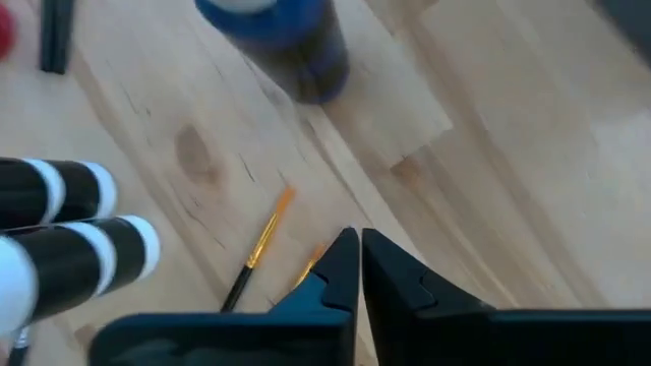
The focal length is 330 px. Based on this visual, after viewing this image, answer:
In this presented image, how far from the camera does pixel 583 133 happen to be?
0.438 feet

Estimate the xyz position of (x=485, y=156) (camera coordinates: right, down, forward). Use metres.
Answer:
(0.065, -0.011, 0.139)

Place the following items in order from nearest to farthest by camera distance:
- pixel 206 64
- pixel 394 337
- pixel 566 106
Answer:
pixel 394 337 < pixel 566 106 < pixel 206 64

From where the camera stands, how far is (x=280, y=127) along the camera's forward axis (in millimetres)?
153

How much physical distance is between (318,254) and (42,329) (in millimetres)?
157

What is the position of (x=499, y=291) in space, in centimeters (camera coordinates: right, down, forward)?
(7.1, 4.6, 13.9)

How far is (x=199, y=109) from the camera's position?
0.159 m

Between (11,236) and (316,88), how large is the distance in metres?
0.117

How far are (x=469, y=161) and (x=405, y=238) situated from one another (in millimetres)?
43

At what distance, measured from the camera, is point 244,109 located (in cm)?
15.6

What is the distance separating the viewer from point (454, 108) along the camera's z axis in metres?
0.141

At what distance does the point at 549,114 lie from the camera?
0.135m

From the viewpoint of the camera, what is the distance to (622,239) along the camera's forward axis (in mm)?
132

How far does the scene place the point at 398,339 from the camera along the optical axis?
6.5cm

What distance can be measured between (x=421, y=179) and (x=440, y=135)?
0.021 metres

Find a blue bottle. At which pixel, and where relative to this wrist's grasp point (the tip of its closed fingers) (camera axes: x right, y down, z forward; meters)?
[280, 41], offset (-0.024, -0.055, -0.024)

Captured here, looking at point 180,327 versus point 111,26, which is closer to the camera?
point 180,327

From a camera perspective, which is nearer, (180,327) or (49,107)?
(180,327)
